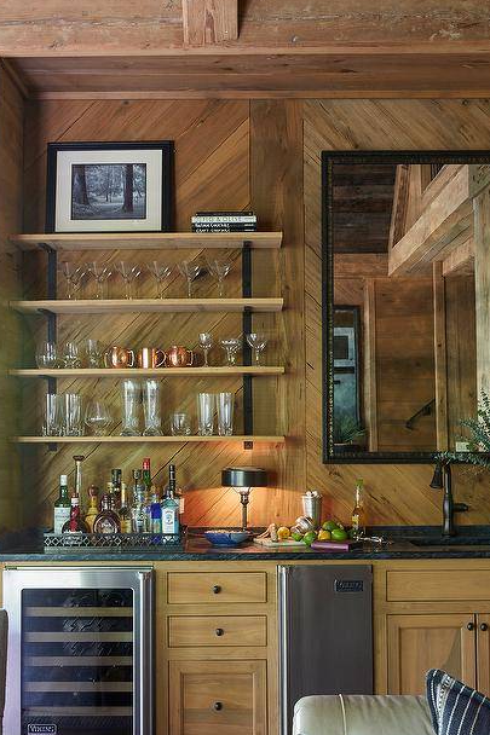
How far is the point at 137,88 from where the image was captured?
410 centimetres

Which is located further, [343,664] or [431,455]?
[431,455]

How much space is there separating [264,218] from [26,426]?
1524 mm

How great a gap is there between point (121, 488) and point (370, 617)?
125 centimetres

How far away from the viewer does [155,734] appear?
3.42m

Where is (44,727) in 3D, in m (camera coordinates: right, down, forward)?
(-0.80, 1.43, 3.39)

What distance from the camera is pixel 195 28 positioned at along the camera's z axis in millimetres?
3612

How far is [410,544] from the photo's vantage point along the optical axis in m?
3.74

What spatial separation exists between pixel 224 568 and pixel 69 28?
7.73 ft

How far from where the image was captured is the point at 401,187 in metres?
4.13

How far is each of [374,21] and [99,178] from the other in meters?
1.45

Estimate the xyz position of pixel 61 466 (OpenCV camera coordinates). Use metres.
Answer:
(-0.88, 0.47, 4.09)

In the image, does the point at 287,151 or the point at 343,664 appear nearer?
the point at 343,664

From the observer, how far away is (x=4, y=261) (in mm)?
3840

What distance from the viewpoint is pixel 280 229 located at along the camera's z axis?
13.7ft

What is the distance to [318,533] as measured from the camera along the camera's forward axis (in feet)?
12.4

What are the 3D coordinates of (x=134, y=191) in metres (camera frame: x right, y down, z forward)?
(-0.53, -0.85, 4.15)

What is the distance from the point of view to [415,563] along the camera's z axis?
345cm

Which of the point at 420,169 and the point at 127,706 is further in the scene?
the point at 420,169

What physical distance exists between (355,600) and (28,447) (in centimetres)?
171

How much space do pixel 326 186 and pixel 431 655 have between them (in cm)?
218
